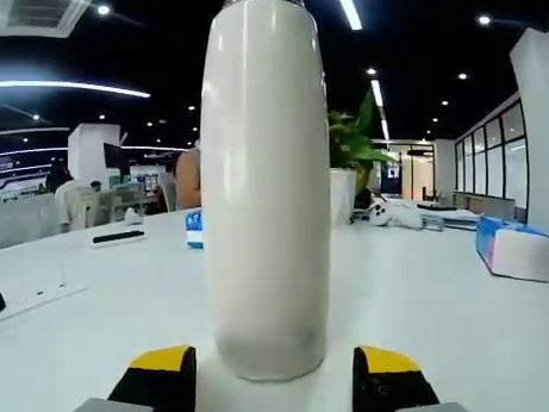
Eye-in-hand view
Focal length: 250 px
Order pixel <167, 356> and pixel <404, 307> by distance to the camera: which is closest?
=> Pixel <167, 356>
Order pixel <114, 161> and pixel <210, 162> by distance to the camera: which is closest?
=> Pixel <210, 162>
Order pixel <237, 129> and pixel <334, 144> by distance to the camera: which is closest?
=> Pixel <237, 129>
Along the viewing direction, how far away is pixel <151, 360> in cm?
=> 7.8 centimeters
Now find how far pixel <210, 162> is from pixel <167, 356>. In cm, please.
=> 8.4 centimeters
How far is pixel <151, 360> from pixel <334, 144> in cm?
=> 51.8 centimeters
